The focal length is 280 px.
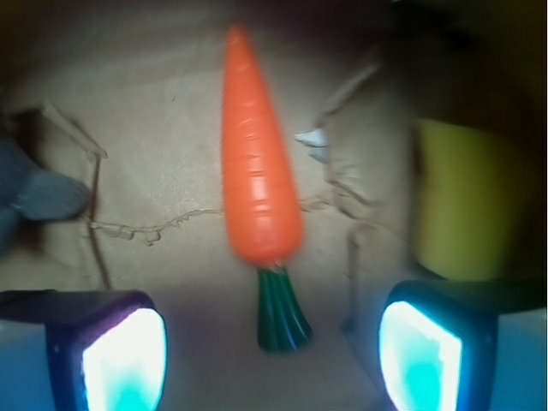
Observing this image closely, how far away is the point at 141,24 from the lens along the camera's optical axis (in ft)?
0.382

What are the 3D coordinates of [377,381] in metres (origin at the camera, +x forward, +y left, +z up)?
(0.123, -0.053, -0.078)

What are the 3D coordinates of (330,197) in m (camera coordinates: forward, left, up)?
(0.122, -0.031, 0.005)

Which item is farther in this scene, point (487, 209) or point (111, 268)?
point (111, 268)

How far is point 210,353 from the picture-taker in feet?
0.388

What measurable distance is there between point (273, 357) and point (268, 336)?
0.023m

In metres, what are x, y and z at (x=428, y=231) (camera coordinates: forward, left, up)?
(0.103, -0.063, -0.008)

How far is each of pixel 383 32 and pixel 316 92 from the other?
0.145 ft

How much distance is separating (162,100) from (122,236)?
0.060 metres

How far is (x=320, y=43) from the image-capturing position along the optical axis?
123 millimetres

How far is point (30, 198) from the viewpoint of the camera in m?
0.097

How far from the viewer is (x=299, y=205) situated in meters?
0.111

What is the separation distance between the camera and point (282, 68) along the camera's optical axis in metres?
0.122

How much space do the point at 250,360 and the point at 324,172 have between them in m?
0.087

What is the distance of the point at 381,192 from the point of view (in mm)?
123

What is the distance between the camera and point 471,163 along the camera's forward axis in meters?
0.095

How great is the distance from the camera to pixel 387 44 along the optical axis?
124 mm

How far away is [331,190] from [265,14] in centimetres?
8.4

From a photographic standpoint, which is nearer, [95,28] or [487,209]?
[487,209]

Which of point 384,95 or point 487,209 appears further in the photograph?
point 384,95

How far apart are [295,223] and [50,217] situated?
0.094 m
